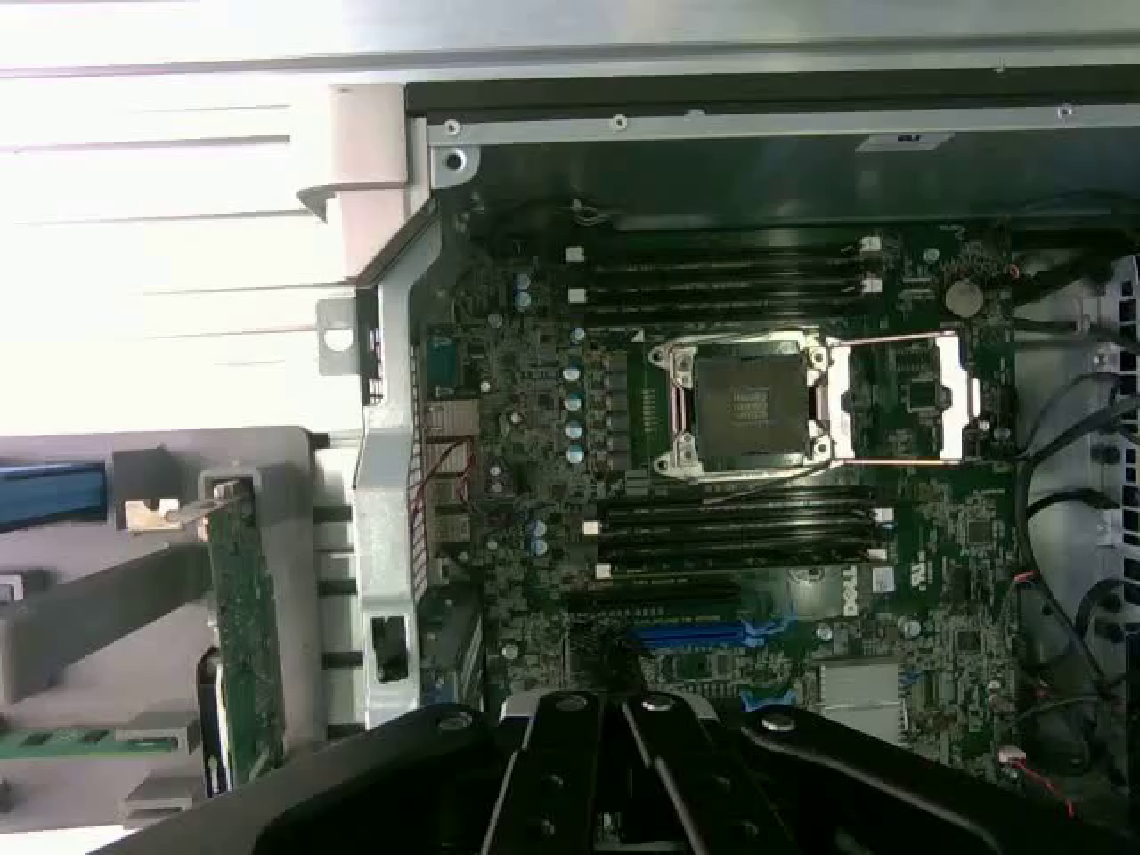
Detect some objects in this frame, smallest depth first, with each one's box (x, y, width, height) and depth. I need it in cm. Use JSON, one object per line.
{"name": "blue plastic part", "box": [0, 463, 107, 70], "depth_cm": 28.3}
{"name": "green circuit board", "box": [207, 495, 78, 291], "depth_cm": 31.5}
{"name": "black cable", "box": [1014, 397, 126, 298], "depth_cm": 33.7}
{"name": "black RAM slot", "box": [590, 249, 276, 29], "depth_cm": 35.6}
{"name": "black RAM slot", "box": [588, 280, 272, 28], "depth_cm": 35.7}
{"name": "black RAM slot", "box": [586, 296, 280, 32], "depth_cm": 35.7}
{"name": "blue plastic part", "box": [636, 615, 160, 35], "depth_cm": 36.0}
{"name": "black RAM slot", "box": [598, 499, 273, 34], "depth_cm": 36.1}
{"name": "black RAM slot", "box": [600, 513, 273, 39], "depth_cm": 36.1}
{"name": "black RAM slot", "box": [600, 522, 276, 41], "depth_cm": 36.1}
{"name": "black RAM slot", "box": [609, 538, 264, 41], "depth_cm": 36.2}
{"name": "black cable", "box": [1074, 577, 50, 59], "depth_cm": 36.5}
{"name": "green circuit board", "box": [419, 226, 598, 551], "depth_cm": 36.7}
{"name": "black cable", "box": [1014, 255, 99, 51], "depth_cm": 37.6}
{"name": "black cable", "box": [1012, 317, 128, 39], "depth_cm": 38.0}
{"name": "black cable", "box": [1028, 488, 91, 30], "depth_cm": 38.0}

